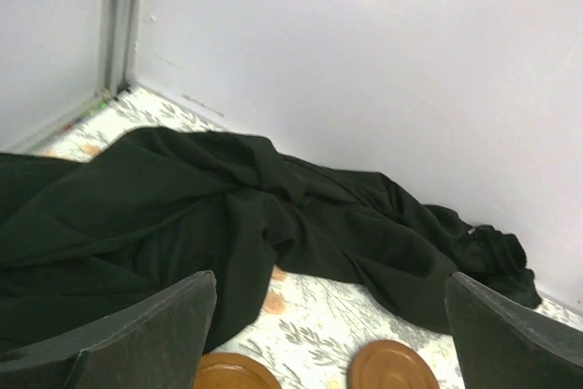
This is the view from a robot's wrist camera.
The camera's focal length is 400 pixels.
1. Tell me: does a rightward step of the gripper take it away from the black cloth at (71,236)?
Yes.
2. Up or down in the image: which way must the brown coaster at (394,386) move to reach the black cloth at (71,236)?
Up.
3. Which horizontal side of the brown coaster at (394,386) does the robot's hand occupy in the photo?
Left.
